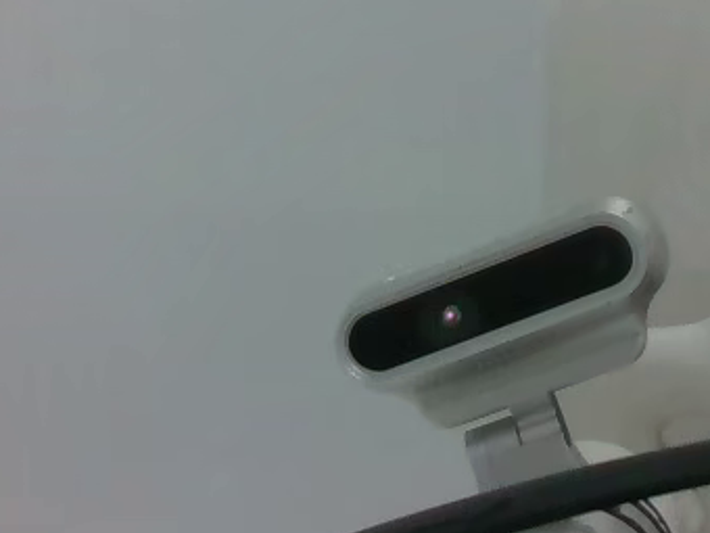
Check whether the distance from the camera to point (483, 34) is below 0.31 meters. Answer: No
Give the depth of point (145, 72) relative to the camera. (in m) Digits only. Answer: 0.782
Give me the depth of point (420, 454). (in m) Digits only. Answer: 0.771
I want to know how far point (414, 172) is from the camera. (in m) Digits only. Answer: 0.766
How far does point (13, 485) lie from the point of view of this shot? (in m) Digits only. Answer: 0.801
